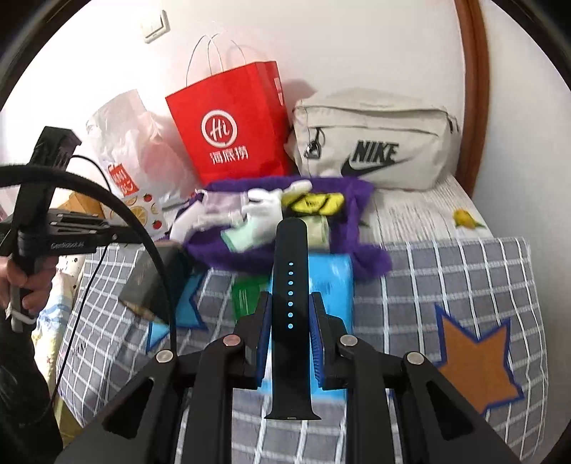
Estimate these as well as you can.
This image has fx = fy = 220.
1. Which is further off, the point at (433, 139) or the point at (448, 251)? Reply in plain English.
Of the point at (433, 139) and the point at (448, 251), the one with the larger depth is the point at (433, 139).
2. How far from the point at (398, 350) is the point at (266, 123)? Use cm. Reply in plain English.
The actual distance between the point at (266, 123) and the point at (398, 350) is close to 42.2 centimetres.
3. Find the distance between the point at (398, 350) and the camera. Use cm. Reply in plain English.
The depth of the point at (398, 350) is 20.1 centimetres.
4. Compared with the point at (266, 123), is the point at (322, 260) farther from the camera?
No.
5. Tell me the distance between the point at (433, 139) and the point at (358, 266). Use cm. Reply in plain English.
The distance from the point at (433, 139) to the point at (358, 266) is 31.0 centimetres.
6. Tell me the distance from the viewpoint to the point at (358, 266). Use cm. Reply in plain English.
The camera is separated from the point at (358, 266) by 26.7 centimetres.
